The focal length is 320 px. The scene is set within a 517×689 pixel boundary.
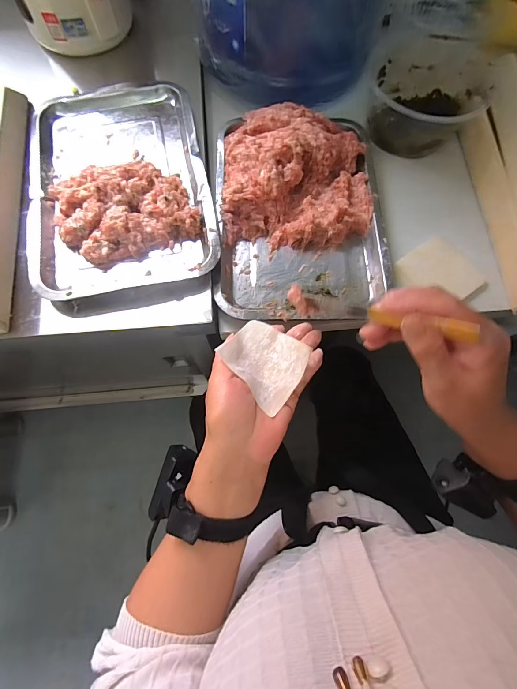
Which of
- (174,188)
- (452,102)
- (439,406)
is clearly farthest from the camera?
(452,102)

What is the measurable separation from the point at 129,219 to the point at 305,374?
25.3 centimetres

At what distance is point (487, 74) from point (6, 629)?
1.62 meters

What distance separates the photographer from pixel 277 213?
1.314ft

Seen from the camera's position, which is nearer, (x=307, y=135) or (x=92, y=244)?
(x=92, y=244)

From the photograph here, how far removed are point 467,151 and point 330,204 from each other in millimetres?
226

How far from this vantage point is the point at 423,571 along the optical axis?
213 millimetres

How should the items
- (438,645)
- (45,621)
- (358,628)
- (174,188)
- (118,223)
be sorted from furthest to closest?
(45,621) → (174,188) → (118,223) → (358,628) → (438,645)

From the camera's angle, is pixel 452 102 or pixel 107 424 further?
pixel 107 424

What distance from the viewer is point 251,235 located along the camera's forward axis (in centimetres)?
40.2

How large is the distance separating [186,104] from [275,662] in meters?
0.56

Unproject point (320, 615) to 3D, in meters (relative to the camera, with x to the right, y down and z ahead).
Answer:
(0.040, 0.178, 0.208)

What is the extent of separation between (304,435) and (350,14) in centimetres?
80.2

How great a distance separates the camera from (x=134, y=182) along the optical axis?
0.35 m

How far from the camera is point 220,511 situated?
26.5 centimetres

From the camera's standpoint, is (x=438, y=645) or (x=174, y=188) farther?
(x=174, y=188)

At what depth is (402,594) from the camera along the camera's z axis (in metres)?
0.21

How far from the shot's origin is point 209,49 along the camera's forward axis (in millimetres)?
436

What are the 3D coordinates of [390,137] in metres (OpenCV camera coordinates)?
(0.177, -0.278, 0.426)

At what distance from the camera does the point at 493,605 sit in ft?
0.59

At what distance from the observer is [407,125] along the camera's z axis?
0.40 meters

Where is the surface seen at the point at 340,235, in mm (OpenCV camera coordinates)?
(103, -136, 395)

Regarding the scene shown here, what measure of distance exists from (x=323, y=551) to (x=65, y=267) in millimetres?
387
